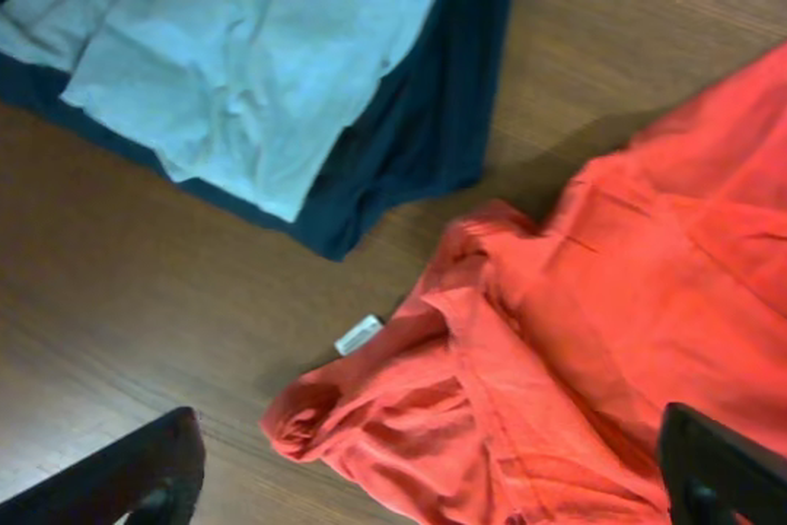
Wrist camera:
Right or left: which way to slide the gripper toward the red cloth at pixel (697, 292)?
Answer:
Right
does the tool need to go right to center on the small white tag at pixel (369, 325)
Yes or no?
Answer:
No
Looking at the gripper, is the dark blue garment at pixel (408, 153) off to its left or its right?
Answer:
Left
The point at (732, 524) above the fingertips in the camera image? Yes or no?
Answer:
No
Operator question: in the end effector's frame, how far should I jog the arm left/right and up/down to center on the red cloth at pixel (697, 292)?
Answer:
16.8 cm right, 7.7 cm down
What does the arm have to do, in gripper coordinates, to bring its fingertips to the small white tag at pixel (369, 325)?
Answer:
4.4 cm left, 10.3 cm down, 19.4 cm forward
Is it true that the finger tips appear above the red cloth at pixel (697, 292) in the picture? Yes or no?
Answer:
No
